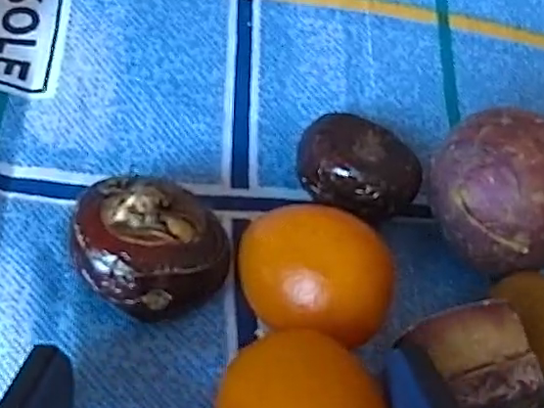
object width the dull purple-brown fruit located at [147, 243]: 4.0 centimeters
